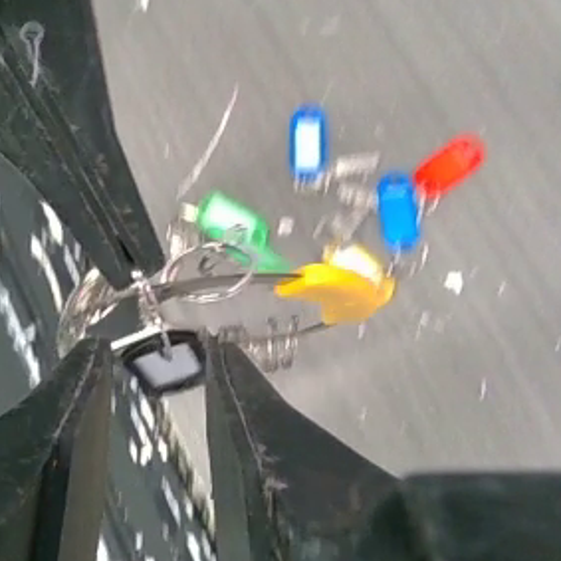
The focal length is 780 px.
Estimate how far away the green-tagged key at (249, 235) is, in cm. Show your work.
Real span ~ 6.0 cm
Opposite edges: (201, 204), (280, 256)
Span in the image = sqrt((280 - 201)**2 + (256 - 204)**2) = 95 px
Distance from the camera = focal length * real span / span in the image = 780 * 6.0 / 95 = 49.3 cm
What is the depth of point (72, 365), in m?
0.125
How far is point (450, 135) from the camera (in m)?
0.481
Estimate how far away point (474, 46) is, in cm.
48.9
